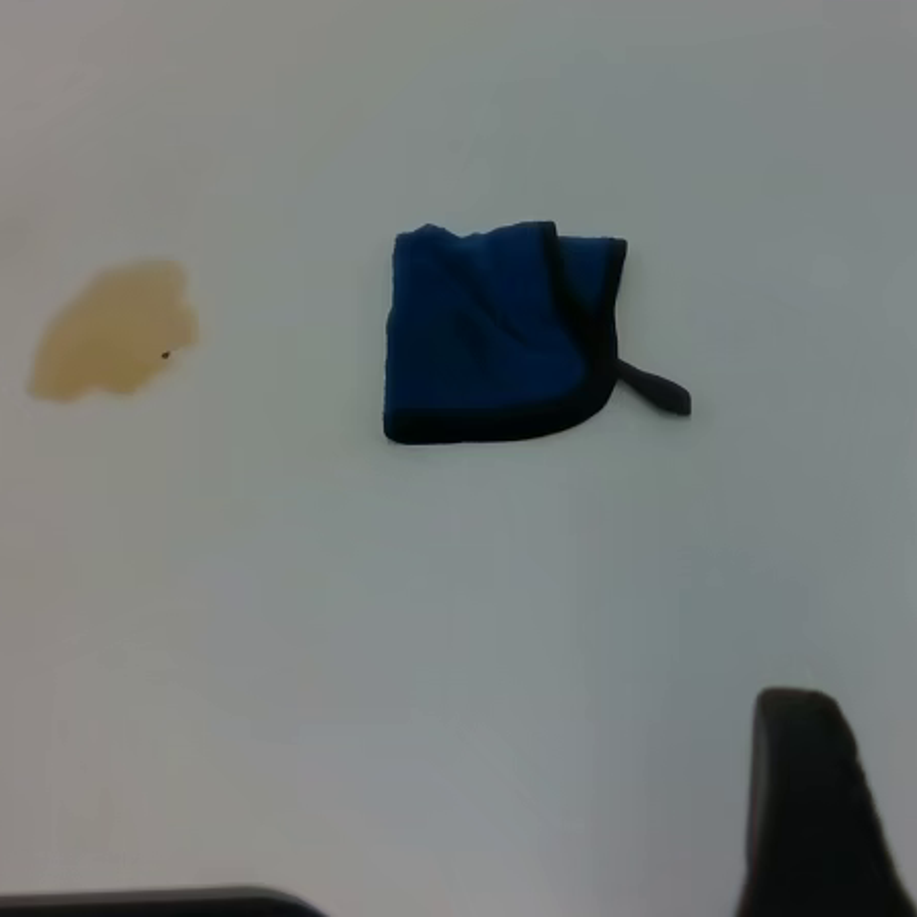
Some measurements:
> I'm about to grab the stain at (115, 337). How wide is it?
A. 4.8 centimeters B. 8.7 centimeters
B.
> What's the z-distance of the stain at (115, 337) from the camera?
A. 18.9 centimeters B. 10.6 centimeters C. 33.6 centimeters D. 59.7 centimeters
D.
